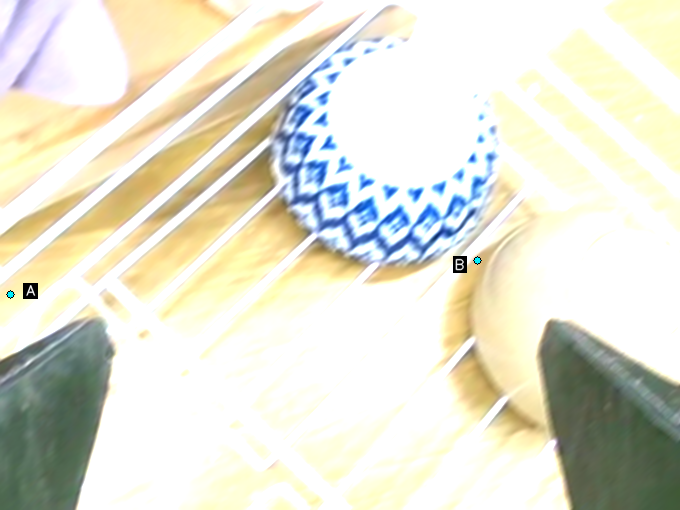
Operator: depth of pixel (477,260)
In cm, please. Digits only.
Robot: 40.4
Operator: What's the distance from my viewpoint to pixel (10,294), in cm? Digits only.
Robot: 36.8
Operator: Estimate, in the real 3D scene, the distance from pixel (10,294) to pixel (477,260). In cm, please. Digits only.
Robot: 23.3
